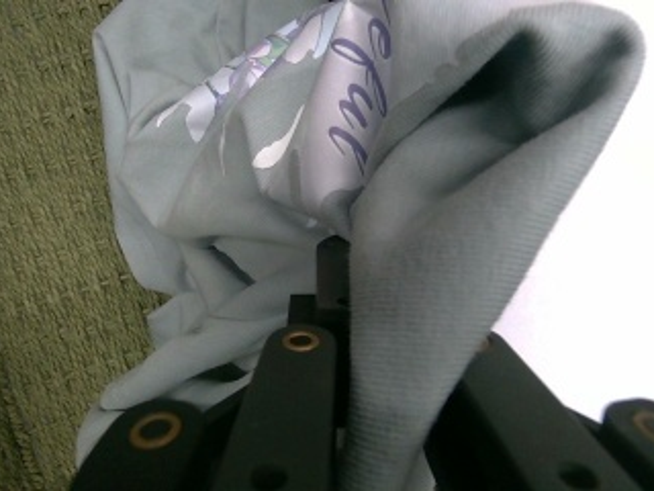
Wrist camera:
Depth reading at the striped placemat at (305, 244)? I don't see the striped placemat anywhere in the frame.
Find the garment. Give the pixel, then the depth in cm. (411, 254), 7.2 centimeters
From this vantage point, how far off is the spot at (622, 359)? Around 31.0 centimeters
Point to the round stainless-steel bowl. I can't answer that: there isn't a round stainless-steel bowl in the photo.
